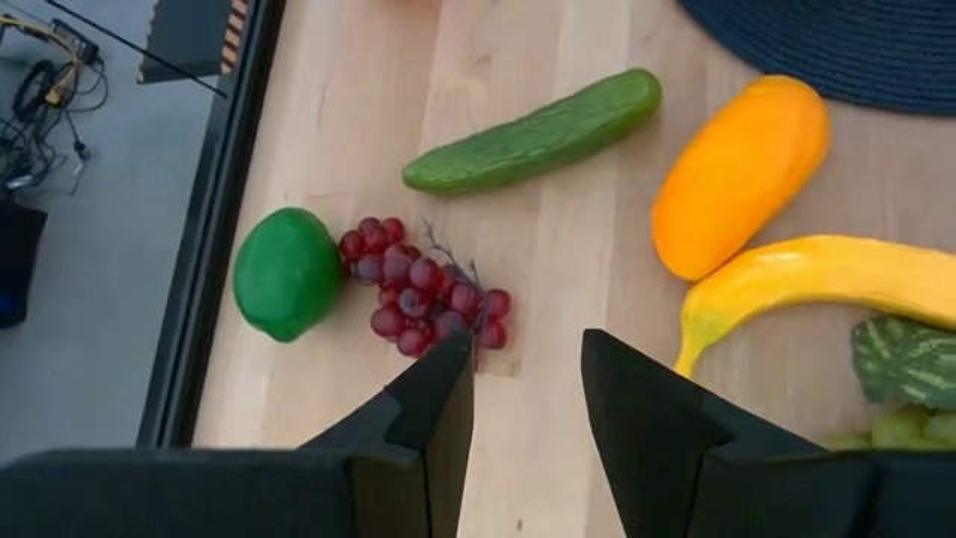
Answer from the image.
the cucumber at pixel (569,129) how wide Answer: 3.4 cm
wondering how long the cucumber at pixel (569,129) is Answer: 15.5 cm
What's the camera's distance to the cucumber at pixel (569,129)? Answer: 27.8 cm
